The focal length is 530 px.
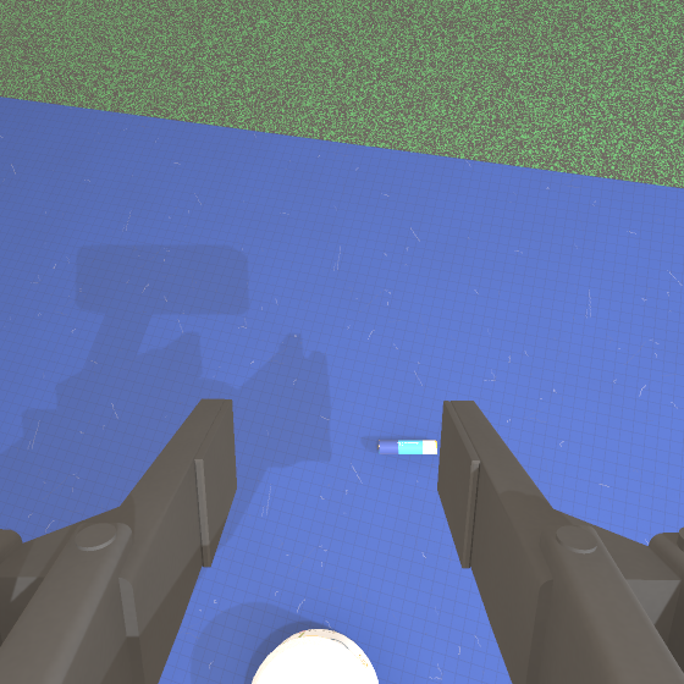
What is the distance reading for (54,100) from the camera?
65.98 inches

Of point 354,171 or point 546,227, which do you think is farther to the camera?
point 354,171

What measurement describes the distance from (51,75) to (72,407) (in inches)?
67.71

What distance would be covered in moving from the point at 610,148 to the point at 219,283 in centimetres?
129.5

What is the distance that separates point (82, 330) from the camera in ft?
1.571

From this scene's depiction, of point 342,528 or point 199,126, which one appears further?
point 199,126

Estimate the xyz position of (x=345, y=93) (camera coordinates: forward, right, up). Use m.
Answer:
(1.543, 0.009, 0.730)

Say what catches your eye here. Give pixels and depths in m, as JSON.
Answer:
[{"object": "battery", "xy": [407, 447], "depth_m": 0.399}]

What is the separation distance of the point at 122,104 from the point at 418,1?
97.1 centimetres

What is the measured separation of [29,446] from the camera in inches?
17.63

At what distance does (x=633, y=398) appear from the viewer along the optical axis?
0.401m

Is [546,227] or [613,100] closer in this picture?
[546,227]

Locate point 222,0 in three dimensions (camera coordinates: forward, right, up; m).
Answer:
(1.733, -0.393, 1.126)

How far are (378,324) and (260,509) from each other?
0.177m

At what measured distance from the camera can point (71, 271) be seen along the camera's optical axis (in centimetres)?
50.1

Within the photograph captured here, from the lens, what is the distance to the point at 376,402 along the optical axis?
0.424 m

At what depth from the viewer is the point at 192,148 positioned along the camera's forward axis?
1.748 feet

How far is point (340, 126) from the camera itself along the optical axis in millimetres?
1506
